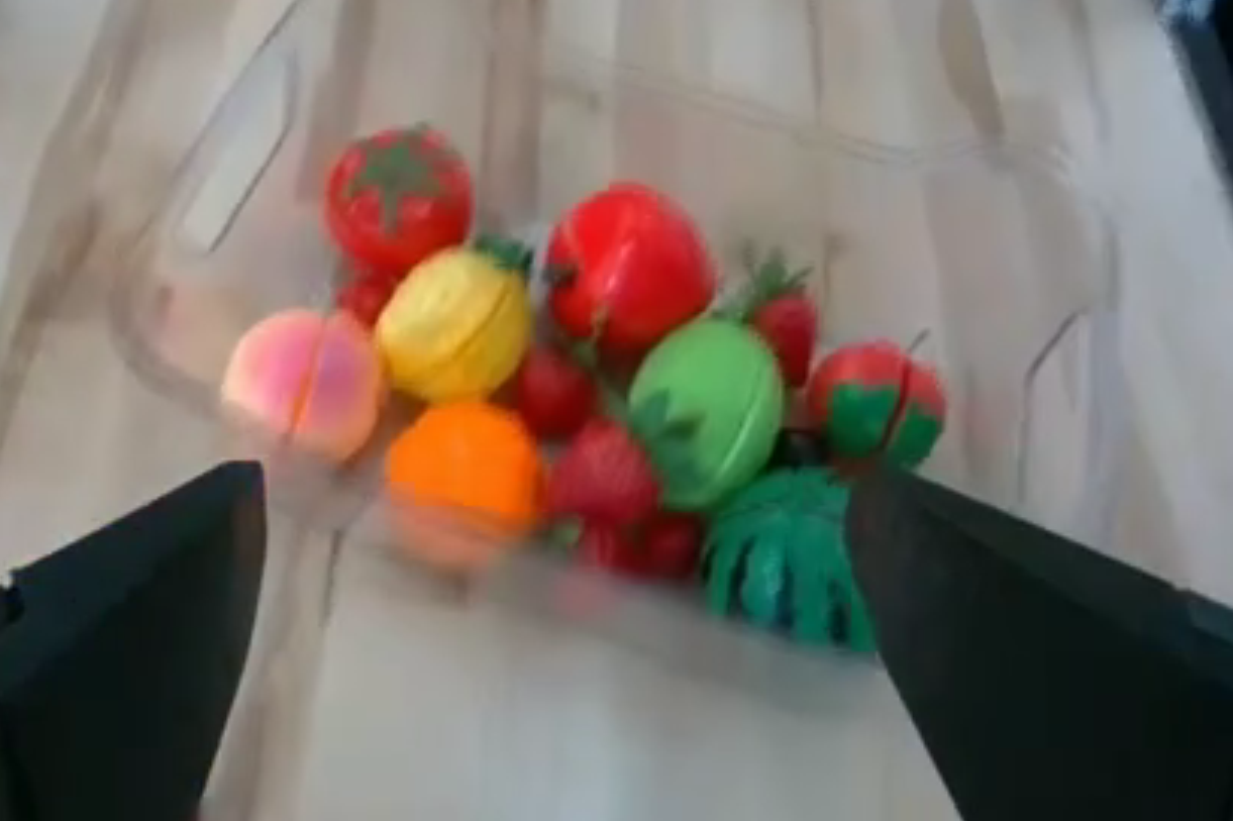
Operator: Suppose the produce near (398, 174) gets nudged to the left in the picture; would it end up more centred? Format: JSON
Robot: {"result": "no"}
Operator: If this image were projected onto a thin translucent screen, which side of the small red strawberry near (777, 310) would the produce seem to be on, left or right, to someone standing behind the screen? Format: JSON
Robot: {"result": "right"}
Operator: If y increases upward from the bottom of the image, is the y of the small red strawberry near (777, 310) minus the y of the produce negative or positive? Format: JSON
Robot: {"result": "negative"}
